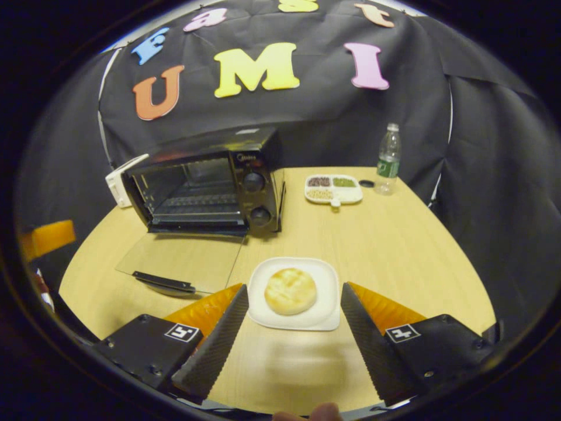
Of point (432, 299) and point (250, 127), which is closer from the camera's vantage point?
point (432, 299)

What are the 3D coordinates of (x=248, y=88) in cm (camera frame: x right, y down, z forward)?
(-14.2, -55.6, 59.1)

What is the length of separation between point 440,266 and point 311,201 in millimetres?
357

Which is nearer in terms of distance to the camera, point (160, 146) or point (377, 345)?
point (377, 345)

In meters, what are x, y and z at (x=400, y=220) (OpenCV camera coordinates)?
(0.281, 0.024, 0.373)

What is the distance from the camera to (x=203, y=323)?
83 mm

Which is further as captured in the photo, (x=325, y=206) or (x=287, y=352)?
(x=325, y=206)

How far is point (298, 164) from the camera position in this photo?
75.5cm

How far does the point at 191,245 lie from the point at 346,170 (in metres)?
0.55

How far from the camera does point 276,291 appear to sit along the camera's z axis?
0.763 feet

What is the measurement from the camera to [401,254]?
0.29m

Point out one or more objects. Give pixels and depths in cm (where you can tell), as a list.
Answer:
- round bun (291, 290): 23.1 cm
- bottle cap (367, 183): 52.1 cm
- black electric oven (205, 184): 54.2 cm
- white plate (323, 318): 21.7 cm
- water bottle (388, 158)
- divided snack dish (332, 189): 49.6 cm

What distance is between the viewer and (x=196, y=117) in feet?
2.15

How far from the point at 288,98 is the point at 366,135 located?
361 millimetres

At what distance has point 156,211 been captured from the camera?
0.41m

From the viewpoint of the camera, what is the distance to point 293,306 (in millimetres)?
221

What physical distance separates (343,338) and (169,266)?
0.36m

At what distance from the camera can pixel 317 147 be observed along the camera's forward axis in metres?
0.71
